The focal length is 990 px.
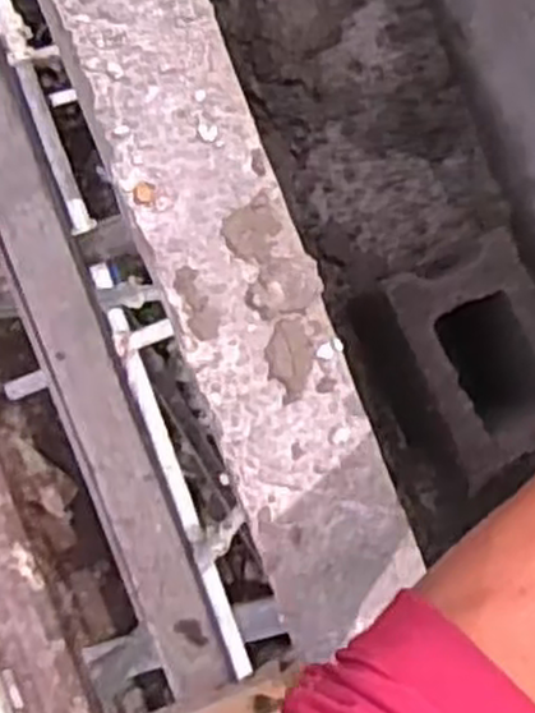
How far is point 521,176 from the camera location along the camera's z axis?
80.2cm

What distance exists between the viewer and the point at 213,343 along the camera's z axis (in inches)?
23.19

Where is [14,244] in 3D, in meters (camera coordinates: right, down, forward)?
(-0.314, -0.141, 1.275)

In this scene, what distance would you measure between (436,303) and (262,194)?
0.176 meters

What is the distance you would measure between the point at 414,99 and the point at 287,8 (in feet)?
0.479

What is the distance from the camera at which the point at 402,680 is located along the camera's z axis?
386mm

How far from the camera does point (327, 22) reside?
888 mm

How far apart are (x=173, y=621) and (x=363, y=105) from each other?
72.0cm

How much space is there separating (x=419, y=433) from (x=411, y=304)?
21.5cm

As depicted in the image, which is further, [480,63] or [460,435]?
[480,63]

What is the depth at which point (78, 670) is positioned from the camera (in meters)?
1.289

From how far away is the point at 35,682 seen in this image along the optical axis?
127.6 cm

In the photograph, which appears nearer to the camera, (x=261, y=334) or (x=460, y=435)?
(x=261, y=334)

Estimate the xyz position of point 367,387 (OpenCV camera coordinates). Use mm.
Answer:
(90, 28, 893)

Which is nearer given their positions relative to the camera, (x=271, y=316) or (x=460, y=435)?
(x=271, y=316)

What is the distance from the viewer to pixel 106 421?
1288 millimetres

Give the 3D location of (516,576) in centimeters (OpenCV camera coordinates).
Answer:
(10.1, 8.9, 39.9)

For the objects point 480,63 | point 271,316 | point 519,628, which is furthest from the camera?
point 480,63

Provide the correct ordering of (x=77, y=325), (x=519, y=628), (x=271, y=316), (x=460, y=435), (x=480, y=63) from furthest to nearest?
(x=77, y=325) > (x=480, y=63) > (x=460, y=435) > (x=271, y=316) > (x=519, y=628)

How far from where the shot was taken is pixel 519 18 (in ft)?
2.236

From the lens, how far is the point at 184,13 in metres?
0.590

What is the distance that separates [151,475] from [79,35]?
776mm

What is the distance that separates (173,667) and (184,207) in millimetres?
840
